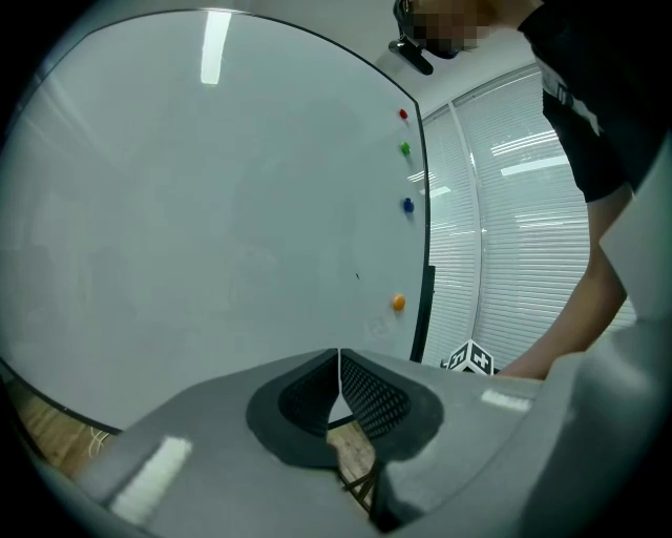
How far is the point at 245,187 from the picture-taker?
153mm

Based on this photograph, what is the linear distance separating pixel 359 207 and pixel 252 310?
0.200 metres

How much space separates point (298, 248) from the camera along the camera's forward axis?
18.7 cm

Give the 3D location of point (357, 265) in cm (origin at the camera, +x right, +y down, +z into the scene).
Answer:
(2.9, -0.4, 22.9)

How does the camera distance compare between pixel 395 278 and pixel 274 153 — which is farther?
pixel 395 278

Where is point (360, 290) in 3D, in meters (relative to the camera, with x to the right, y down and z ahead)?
(0.034, 0.034, 0.235)

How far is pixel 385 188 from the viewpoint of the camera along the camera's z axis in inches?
9.91

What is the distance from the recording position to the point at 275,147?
0.163 m

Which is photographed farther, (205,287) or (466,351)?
(466,351)

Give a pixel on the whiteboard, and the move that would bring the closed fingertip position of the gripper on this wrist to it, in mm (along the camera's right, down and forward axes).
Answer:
(209, 209), offset (-147, -117, 28)

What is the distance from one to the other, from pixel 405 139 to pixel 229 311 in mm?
452

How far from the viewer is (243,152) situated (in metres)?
0.148

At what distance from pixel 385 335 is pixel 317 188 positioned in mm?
265

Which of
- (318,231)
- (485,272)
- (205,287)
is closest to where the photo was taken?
(205,287)

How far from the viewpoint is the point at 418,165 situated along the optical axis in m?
0.300

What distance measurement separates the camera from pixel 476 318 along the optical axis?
0.617 meters

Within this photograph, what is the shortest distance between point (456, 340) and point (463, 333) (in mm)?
59

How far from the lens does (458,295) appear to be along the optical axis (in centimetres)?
71.3
